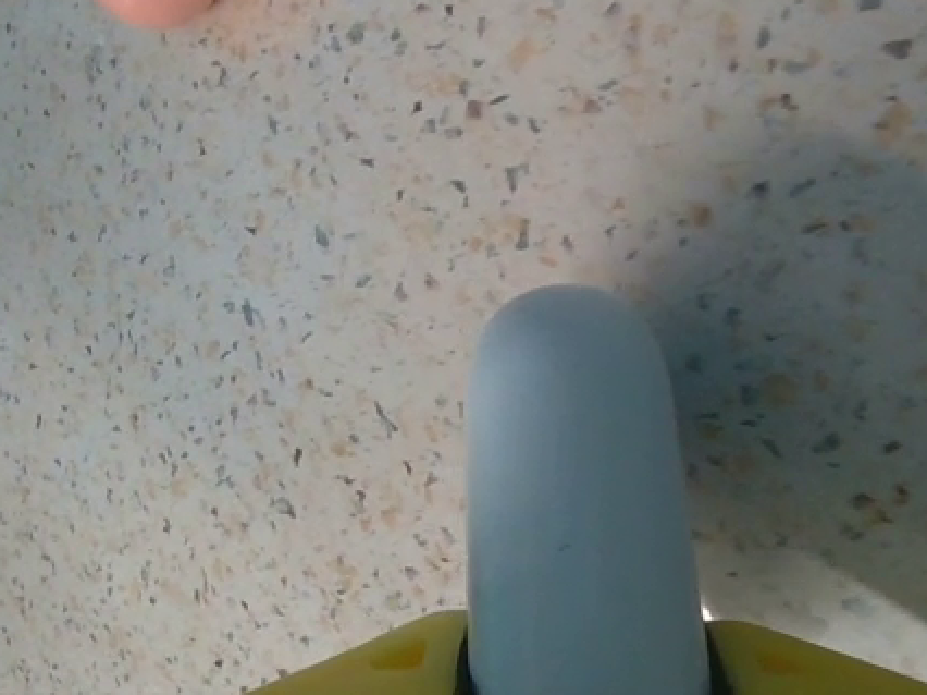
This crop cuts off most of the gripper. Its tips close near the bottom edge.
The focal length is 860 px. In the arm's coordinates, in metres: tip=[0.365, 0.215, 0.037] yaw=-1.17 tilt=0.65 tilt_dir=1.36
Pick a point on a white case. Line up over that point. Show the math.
White case: at (571, 471)
Going straight down, the gripper lands at: (704, 581)
Error right in the image ≈ 0.006 m (measured in the arm's xy plane; from this camera angle, the point appears left of the landing spot)
Error up in the image ≈ 0.026 m
Image right, in the arm's axes = (cos(yaw), sin(yaw)) = (cos(-1.17), sin(-1.17)) = (0.390, -0.921)
Image up, in the arm's axes = (-sin(yaw), cos(yaw)) = (0.921, 0.390)
Move = error right × image right + error up × image up = 0.006 × (0.390, -0.921) + 0.026 × (0.921, 0.390) = (0.026, 0.005) m
Goal = tip + move = (0.365, 0.215) + (0.026, 0.005) = (0.391, 0.220) m
Length of the move = √(0.026² + 0.005²) = 0.026 m
Already lined up (within 0.02 m)? 0.026 ≥ 0.02, so no
